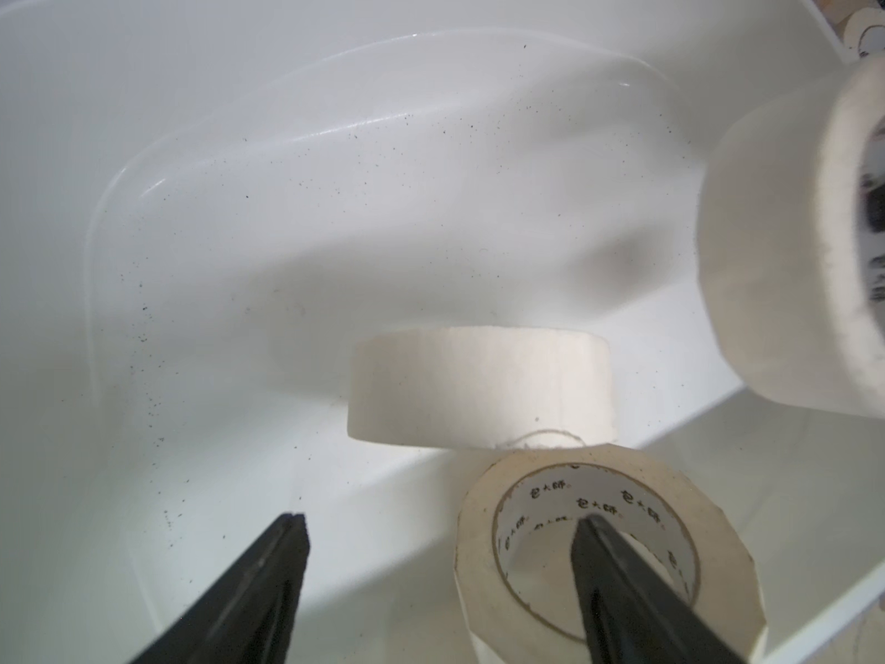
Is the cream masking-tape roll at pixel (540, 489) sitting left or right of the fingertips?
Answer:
right
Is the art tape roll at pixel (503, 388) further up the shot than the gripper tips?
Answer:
yes
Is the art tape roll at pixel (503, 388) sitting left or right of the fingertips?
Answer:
right
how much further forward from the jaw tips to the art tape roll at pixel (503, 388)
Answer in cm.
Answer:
3.2 centimetres
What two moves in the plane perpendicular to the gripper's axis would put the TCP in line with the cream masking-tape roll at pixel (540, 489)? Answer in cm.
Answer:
4.6 centimetres right / 6.9 centimetres down
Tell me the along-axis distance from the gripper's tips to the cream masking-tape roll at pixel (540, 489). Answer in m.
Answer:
0.072 metres
